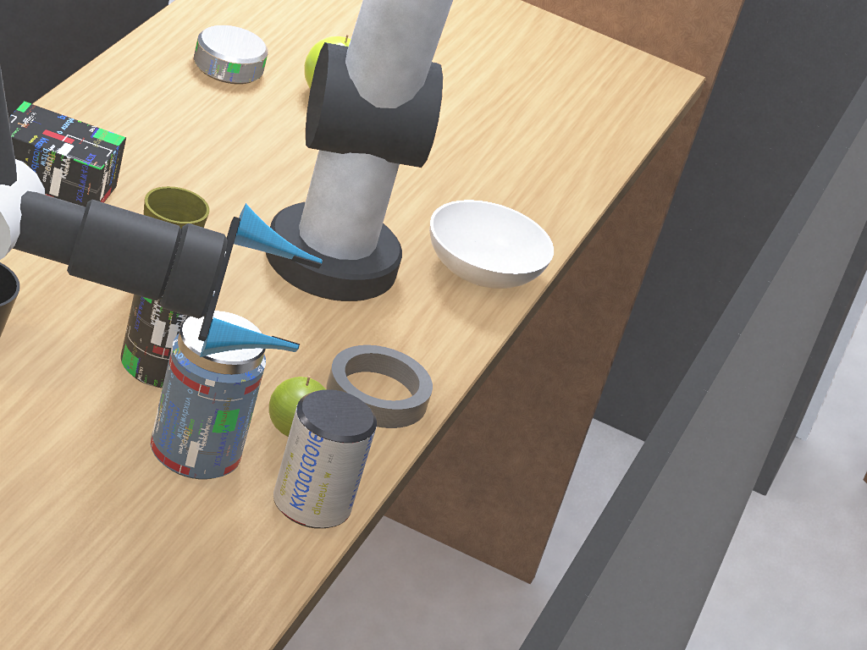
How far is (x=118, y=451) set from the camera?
2140mm

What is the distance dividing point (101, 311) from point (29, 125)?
24.9 cm

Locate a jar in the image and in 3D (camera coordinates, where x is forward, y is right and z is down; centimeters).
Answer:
(206,404), at (207.9, -20.3, 7.1)

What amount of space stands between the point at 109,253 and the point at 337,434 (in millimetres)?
323

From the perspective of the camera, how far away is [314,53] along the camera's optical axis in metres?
2.731

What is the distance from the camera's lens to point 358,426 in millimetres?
2076

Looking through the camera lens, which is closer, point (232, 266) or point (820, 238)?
point (820, 238)

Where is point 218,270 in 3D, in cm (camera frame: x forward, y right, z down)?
(184.2, -17.1, -4.3)

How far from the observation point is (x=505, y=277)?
2474mm

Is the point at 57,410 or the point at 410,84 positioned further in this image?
the point at 410,84

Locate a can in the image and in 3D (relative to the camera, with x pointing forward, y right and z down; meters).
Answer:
(230,54), at (2.727, -0.238, -0.318)

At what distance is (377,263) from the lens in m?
2.440

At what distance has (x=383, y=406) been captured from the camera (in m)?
2.257

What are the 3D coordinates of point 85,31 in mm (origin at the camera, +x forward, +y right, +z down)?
(3113, -466, -393)

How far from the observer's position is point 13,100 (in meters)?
2.983

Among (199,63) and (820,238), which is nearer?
(820,238)

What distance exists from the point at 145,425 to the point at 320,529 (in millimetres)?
200

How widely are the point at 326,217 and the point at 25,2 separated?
691 mm

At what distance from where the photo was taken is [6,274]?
2.197m
